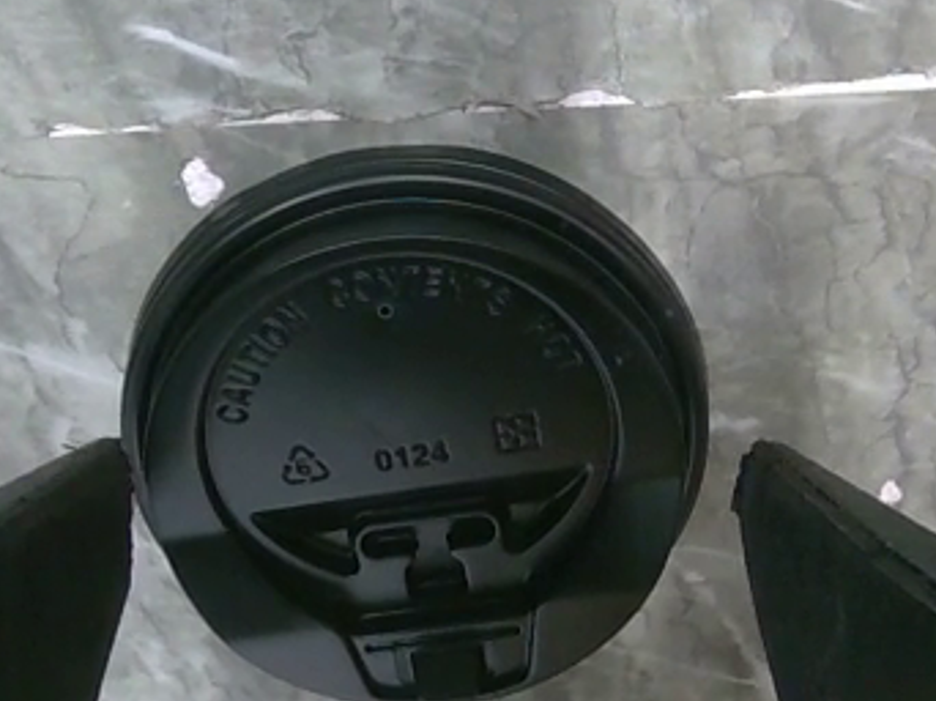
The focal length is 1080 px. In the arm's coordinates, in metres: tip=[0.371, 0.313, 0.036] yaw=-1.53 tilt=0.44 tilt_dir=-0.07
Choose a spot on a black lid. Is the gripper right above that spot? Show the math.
Black lid: pixel (414, 412)
Spot straight below the gripper: (430, 440)
Error right in the image ≈ -0.002 m
Error up in the image ≈ 0.005 m
Image right, in the arm's axes = (cos(yaw), sin(yaw)) = (cos(-1.53), sin(-1.53)) = (0.041, -0.999)
Image up, in the arm's axes = (-sin(yaw), cos(yaw)) = (0.999, 0.041)
Move = error right × image right + error up × image up = -0.002 × (0.041, -0.999) + 0.005 × (0.999, 0.041) = (0.005, 0.002) m
New position = tip + move = (0.371, 0.313) + (0.005, 0.002) = (0.376, 0.315) m
Distance to move = √(0.005² + 0.002²) = 0.005 m
Lined up (within 0.02 m)? 0.005 < 0.02, so yes
